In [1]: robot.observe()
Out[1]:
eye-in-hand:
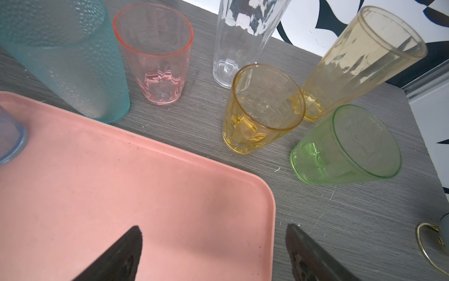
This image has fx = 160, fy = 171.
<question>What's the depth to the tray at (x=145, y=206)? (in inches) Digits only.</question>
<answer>7.1</answer>
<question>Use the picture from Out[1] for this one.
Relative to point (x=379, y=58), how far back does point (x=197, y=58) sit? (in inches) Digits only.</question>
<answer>4.8</answer>
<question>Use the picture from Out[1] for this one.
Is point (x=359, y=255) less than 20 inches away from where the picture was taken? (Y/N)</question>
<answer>Y.</answer>
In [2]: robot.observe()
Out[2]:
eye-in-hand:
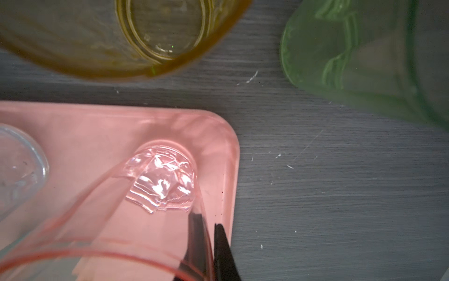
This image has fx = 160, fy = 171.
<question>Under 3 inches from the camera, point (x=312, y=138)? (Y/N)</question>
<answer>N.</answer>
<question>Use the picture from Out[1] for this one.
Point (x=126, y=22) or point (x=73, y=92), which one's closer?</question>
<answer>point (x=73, y=92)</answer>
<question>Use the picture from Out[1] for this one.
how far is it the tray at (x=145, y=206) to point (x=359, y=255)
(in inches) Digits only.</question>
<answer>11.2</answer>
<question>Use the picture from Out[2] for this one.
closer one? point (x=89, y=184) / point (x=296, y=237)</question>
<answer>point (x=89, y=184)</answer>
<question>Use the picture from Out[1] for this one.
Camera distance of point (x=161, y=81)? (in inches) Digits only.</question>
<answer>7.6</answer>
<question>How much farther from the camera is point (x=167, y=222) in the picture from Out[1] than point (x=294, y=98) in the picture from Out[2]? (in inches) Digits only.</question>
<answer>1.7</answer>
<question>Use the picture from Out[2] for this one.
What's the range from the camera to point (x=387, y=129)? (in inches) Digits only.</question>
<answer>6.0</answer>
